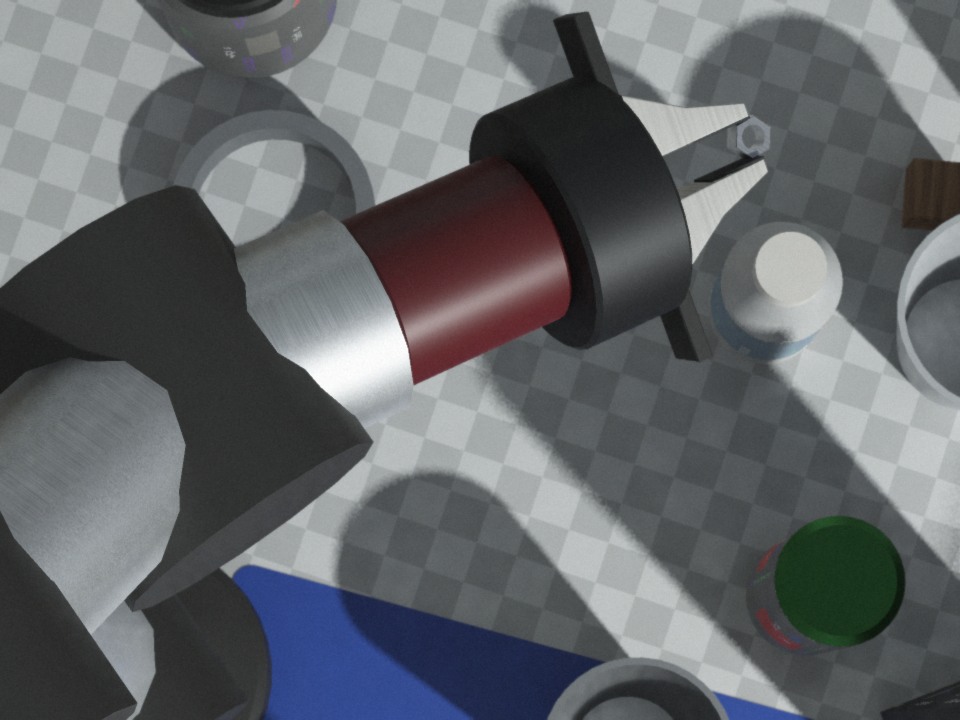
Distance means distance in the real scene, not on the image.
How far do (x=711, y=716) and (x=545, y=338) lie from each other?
0.200 metres

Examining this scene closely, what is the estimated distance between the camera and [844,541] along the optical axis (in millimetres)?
1114

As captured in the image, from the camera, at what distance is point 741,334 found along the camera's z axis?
3.949 feet

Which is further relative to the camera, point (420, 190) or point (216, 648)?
point (216, 648)

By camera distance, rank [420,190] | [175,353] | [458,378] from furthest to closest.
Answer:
1. [458,378]
2. [420,190]
3. [175,353]

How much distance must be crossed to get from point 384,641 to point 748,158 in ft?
1.282

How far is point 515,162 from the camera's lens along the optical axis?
890 millimetres

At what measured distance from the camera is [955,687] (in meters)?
1.193

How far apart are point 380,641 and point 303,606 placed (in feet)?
0.126

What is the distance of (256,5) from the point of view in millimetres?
1166

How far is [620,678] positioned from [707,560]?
90 mm

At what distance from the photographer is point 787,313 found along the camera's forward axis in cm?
116.7

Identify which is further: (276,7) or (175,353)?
(276,7)

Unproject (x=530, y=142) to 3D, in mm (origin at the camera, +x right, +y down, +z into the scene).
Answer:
(16, -69, 873)

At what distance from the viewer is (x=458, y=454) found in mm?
1253

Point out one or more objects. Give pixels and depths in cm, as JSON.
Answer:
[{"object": "nut", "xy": [760, 139], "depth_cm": 93.2}, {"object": "can", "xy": [826, 587], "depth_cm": 111.1}]

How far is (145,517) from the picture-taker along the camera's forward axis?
2.622 feet

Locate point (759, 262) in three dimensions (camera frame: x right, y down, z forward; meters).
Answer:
(0.117, -0.041, 1.151)
